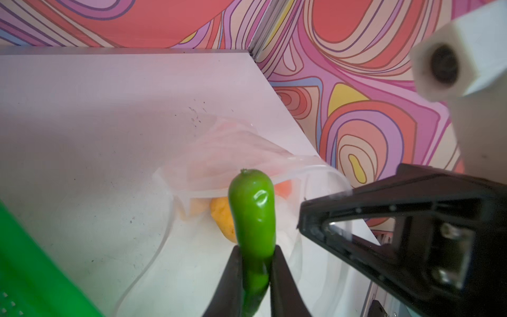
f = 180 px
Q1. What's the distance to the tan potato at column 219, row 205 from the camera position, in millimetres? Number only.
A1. 249

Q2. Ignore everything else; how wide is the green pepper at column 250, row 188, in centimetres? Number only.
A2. 2

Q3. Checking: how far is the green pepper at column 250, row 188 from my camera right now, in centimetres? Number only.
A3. 8

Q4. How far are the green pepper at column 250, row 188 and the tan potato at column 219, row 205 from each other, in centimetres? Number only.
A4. 19

